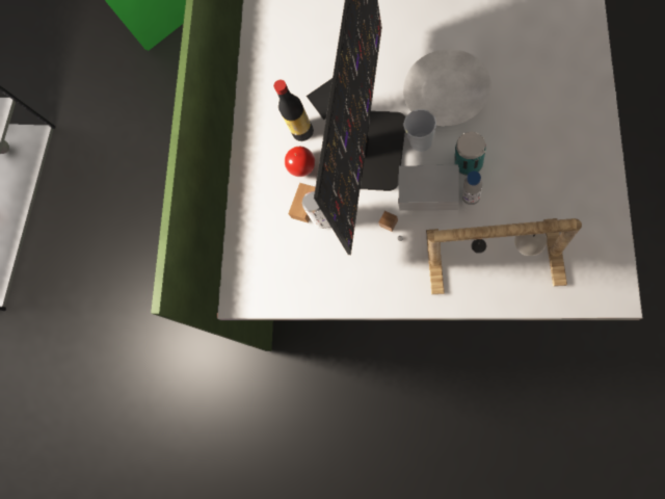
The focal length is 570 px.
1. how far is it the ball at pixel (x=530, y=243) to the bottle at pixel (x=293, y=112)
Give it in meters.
0.63 m.
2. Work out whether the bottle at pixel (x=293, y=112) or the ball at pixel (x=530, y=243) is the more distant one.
The bottle.
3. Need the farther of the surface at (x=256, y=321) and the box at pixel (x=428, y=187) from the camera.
The surface at (x=256, y=321).
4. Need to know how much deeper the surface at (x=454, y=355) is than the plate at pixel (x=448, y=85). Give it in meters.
0.57 m.
